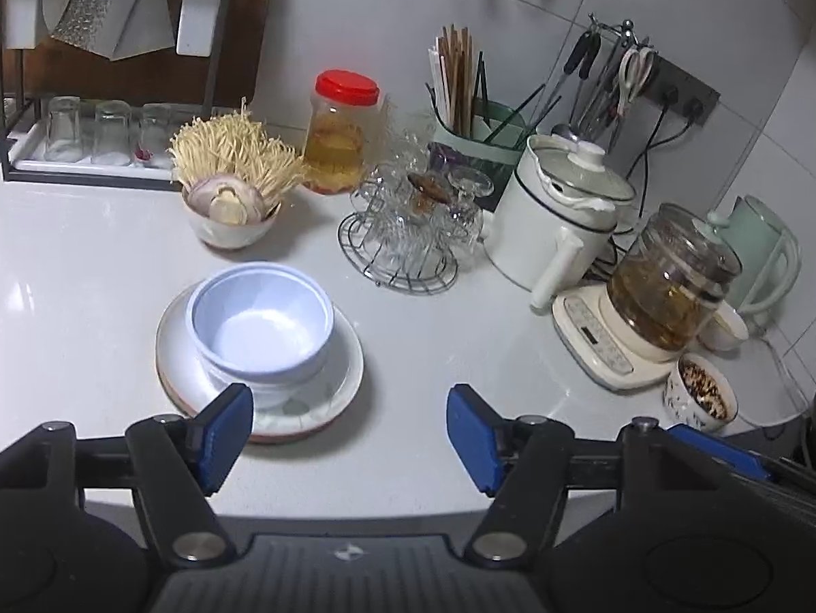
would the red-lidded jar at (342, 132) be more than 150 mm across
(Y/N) N
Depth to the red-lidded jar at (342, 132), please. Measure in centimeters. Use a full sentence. The red-lidded jar at (342, 132) is at a depth of 71.5 cm.
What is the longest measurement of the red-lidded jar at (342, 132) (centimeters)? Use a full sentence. Along its longest axis, the red-lidded jar at (342, 132) measures 18.3 cm.
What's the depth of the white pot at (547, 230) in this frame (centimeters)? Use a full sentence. In this image, the depth of the white pot at (547, 230) is roughly 64.8 cm.
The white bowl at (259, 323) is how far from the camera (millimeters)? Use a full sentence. The white bowl at (259, 323) sits 461 mm from the camera.
